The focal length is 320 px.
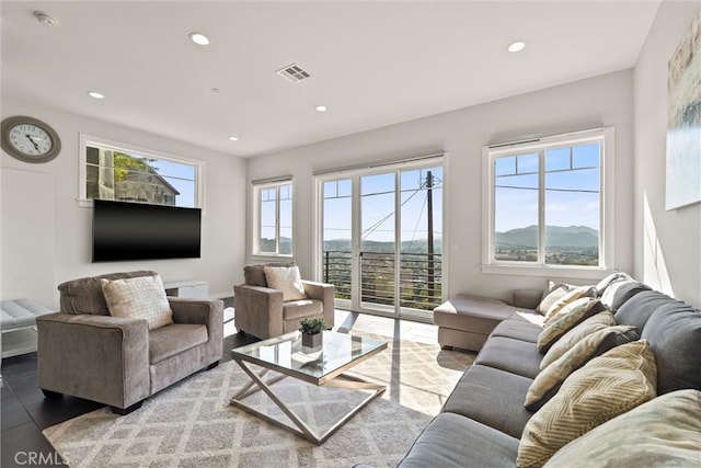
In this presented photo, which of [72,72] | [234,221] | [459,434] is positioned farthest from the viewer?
[234,221]

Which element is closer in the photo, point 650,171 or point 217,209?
point 650,171

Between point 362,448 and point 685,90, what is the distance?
2521mm

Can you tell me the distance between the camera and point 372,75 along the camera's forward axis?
3074 millimetres

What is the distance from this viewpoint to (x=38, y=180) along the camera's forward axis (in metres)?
3.72

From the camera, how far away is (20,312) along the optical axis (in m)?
2.97

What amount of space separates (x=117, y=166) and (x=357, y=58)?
385cm

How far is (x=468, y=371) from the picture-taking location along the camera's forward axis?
66.1 inches

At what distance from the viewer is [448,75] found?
10.1 ft

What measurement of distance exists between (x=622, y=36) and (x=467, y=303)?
2.60 meters

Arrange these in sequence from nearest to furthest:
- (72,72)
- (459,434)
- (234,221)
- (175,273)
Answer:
(459,434) → (72,72) → (175,273) → (234,221)

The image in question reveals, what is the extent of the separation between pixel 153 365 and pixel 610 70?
15.2 ft

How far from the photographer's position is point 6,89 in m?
3.35

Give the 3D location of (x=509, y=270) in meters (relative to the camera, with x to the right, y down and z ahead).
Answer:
(1.79, 0.41, 3.54)

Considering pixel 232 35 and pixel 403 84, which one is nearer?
pixel 232 35

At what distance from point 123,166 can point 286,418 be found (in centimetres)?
443

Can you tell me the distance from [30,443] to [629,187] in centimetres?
481

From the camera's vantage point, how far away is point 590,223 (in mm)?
3227

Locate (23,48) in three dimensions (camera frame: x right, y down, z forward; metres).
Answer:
(-2.72, -1.54, 2.62)

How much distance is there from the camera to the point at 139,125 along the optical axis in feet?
14.6

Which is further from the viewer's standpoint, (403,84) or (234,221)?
(234,221)

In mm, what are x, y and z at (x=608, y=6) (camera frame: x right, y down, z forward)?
(1794, -1584, 2193)

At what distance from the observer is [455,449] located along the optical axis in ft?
3.42
